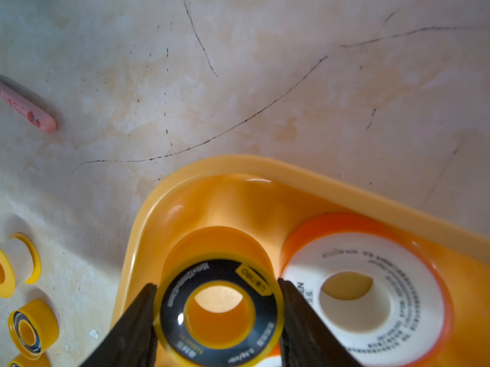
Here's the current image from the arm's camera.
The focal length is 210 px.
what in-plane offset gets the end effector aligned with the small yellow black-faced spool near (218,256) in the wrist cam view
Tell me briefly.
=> I'd say 0.0 in to the left and 1.1 in up.
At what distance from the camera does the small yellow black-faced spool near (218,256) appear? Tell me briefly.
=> The camera is 3.0 in from the small yellow black-faced spool near (218,256).
